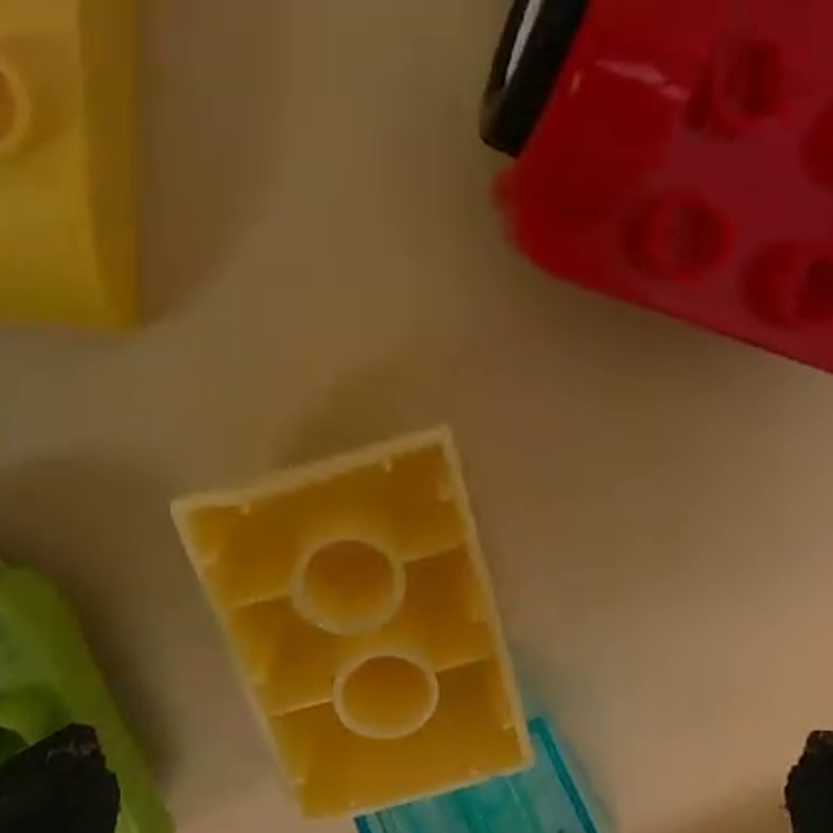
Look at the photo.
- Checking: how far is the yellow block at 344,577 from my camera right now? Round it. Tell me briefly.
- The estimated depth of the yellow block at 344,577 from the camera is 4 inches.
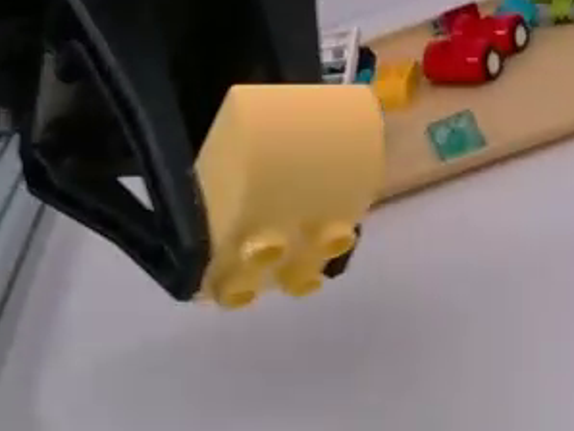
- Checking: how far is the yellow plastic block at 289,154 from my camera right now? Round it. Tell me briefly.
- The estimated depth of the yellow plastic block at 289,154 from the camera is 5 inches.
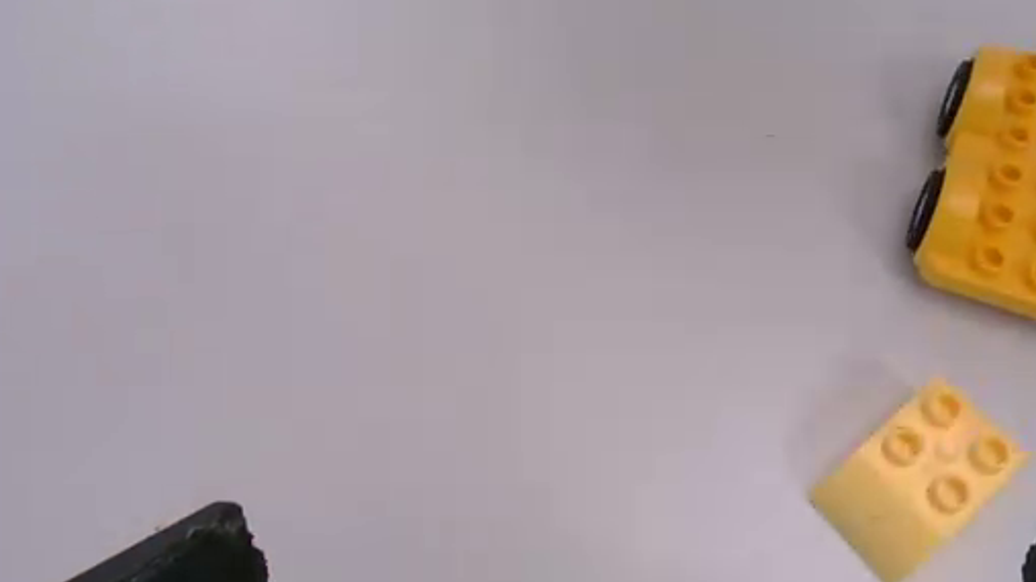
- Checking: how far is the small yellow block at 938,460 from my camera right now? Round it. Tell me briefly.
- The estimated depth of the small yellow block at 938,460 from the camera is 8 inches.
